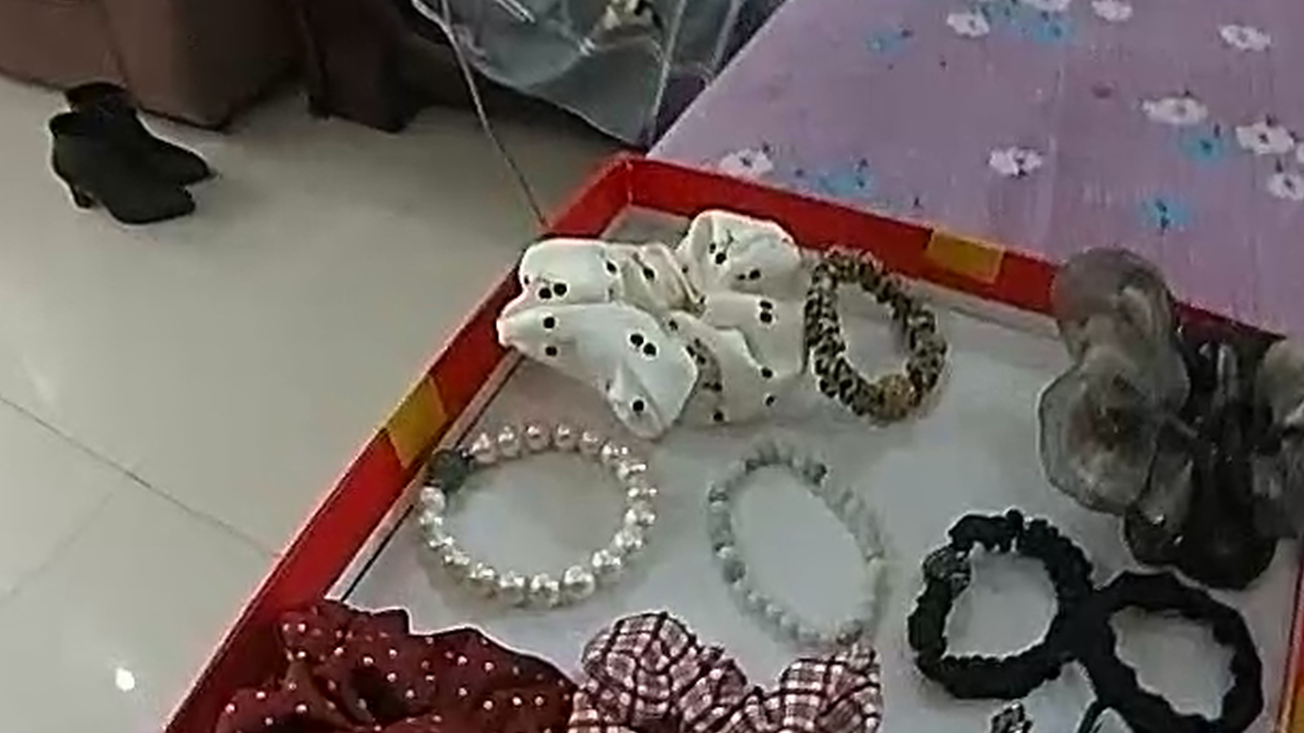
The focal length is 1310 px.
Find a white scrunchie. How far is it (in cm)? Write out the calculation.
Pixel: (665, 324)
Edges: (513, 351), (801, 306)
Apparent size = sqrt((801 - 513)^2 + (351 - 306)^2) = 291 px
Physical size ≈ 8.8 cm
Depth = focal length * physical size / apparent size = 1310 * 8.8 / 291 = 39.6 cm
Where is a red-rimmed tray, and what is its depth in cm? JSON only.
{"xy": [356, 527], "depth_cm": 36.7}
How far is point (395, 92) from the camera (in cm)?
191.8
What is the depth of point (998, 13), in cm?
59.3
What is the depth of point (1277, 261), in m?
0.455
